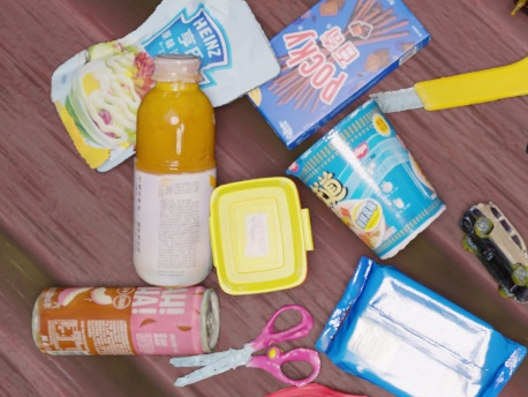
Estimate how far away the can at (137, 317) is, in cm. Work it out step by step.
Edges: (30, 324), (219, 321)
Real size parallel to the image plane ≈ 15.9 cm
Size in the image = sqrt((219 - 30)^2 + (324 - 321)^2) = 189 px
Focal length ≈ 1060 px
Depth = focal length * real size / size in the image = 1060 * 15.9 / 189 = 89.2 cm
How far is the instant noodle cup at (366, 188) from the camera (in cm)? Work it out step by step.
Edges: (325, 133), (414, 238)
Real size parallel to the image plane ≈ 11.5 cm
Size in the image = sqrt((414 - 325)^2 + (238 - 133)^2) = 138 px
Depth = focal length * real size / size in the image = 1060 * 11.5 / 138 = 88.3 cm
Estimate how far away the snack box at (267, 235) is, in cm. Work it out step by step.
Edges: (261, 177), (261, 293)
Real size parallel to the image plane ≈ 9.6 cm
Size in the image = 293 - 177 = 116 px
Depth = focal length * real size / size in the image = 1060 * 9.6 / 116 = 87.7 cm
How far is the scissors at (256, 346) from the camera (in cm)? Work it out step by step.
Edges: (173, 383), (319, 357)
Real size parallel to the image plane ≈ 12.6 cm
Size in the image = sqrt((319 - 173)^2 + (383 - 357)^2) = 148 px
Depth = focal length * real size / size in the image = 1060 * 12.6 / 148 = 90.2 cm
